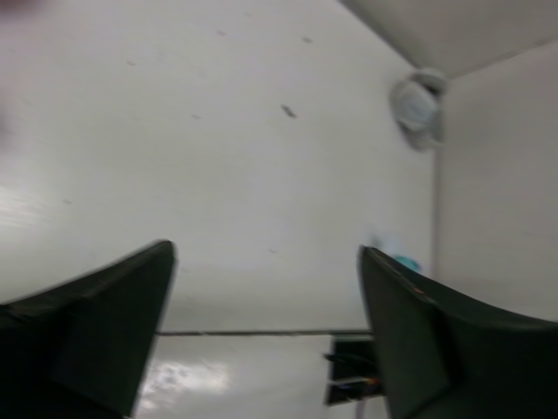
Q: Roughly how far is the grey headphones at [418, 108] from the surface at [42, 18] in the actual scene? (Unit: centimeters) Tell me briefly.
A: Roughly 74 centimetres in a straight line.
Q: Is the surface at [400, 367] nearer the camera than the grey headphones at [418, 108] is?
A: yes
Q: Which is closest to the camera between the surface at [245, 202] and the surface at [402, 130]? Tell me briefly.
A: The surface at [245, 202] sits closer.
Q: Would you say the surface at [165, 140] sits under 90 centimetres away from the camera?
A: yes
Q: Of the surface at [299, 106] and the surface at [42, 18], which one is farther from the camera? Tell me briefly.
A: It would be the surface at [299, 106].
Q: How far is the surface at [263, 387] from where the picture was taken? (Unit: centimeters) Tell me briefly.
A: About 54 centimetres.
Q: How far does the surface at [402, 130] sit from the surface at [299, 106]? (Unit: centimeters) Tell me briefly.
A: Approximately 36 centimetres.
